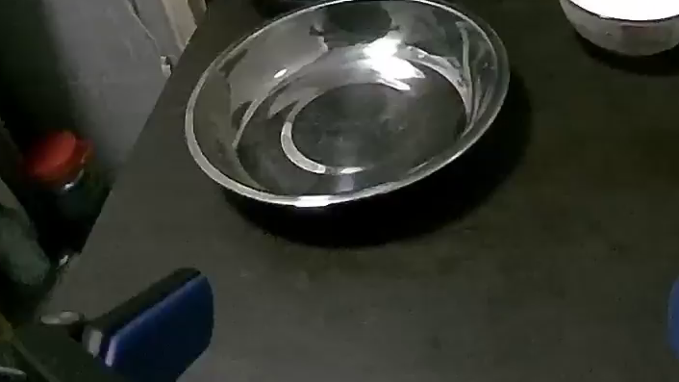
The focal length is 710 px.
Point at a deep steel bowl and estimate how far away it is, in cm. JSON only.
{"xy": [354, 97], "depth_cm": 38.9}
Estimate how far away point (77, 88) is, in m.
1.304
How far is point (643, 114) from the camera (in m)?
0.360
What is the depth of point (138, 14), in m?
1.209
